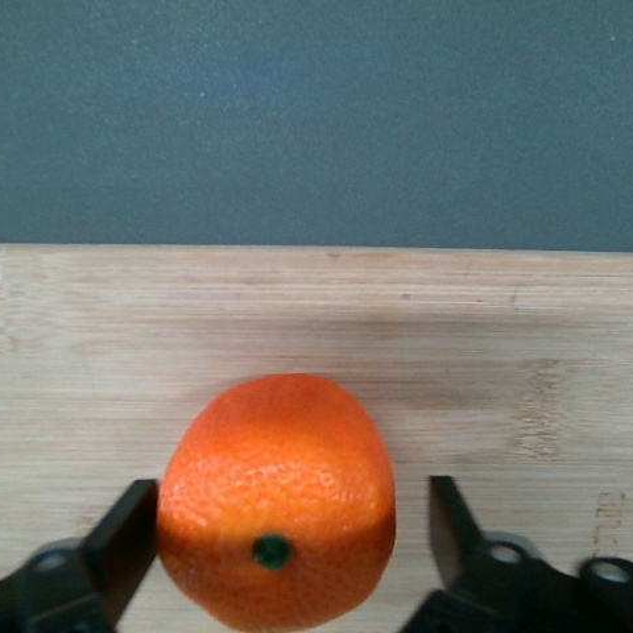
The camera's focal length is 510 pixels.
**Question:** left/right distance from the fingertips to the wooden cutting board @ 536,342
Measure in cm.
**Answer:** 8 centimeters right.

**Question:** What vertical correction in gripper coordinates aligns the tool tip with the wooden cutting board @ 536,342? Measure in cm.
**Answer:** 5 centimeters up.

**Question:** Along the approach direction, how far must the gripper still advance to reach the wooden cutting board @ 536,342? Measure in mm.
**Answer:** 13 millimeters.

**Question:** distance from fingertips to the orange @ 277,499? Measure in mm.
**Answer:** 51 millimeters.

